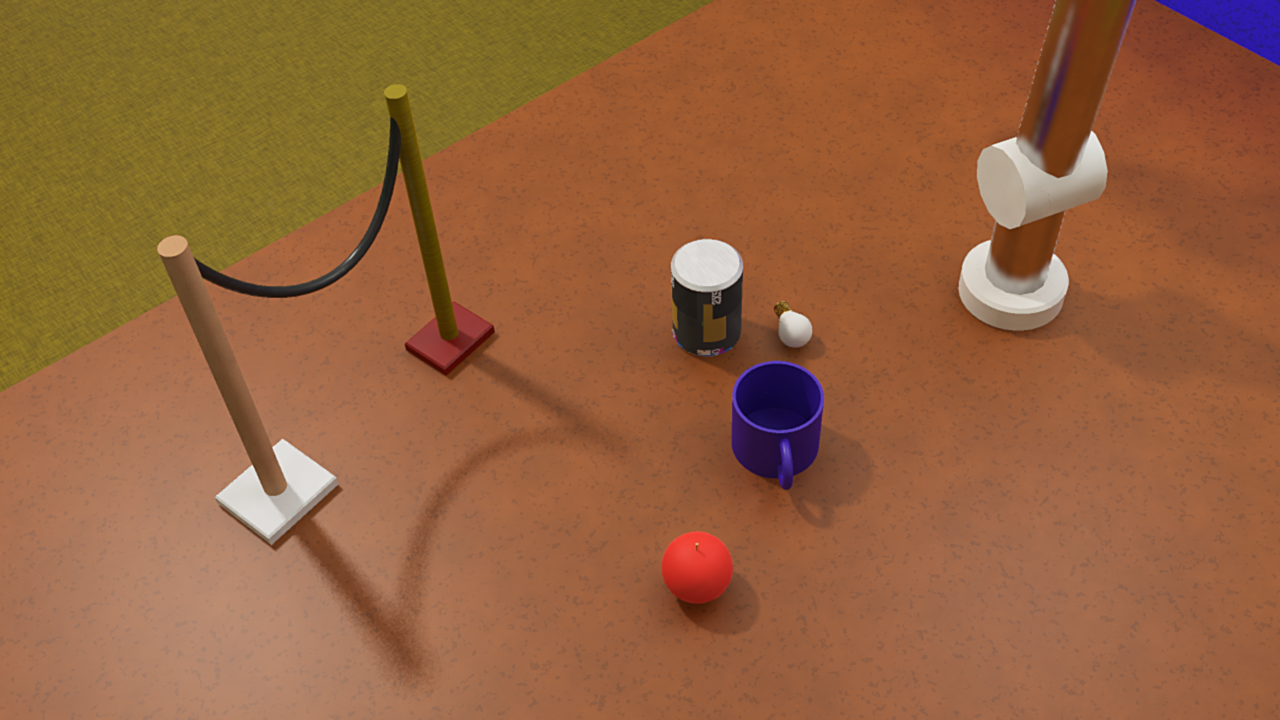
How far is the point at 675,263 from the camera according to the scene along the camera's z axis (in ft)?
4.554

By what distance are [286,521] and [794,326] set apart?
21.77 inches

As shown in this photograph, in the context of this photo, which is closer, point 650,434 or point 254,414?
point 254,414

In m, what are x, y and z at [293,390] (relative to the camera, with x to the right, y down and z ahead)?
(-0.368, 0.032, 1.441)

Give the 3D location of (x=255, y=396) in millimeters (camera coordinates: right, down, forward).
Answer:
(-408, 39, 1438)

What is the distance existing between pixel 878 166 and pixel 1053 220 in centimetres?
31.1

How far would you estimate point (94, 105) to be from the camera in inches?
114.38

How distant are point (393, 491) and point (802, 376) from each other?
0.423 metres

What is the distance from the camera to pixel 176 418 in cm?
142.3

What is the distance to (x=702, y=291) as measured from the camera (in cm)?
136.7

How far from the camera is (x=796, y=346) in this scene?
1.439m

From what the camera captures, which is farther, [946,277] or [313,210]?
[313,210]

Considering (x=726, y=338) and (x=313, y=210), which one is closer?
(x=726, y=338)

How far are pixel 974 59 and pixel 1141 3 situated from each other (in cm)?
26.3

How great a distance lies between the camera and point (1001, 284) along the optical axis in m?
1.443

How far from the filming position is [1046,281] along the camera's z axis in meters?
1.454

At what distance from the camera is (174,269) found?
1088 mm
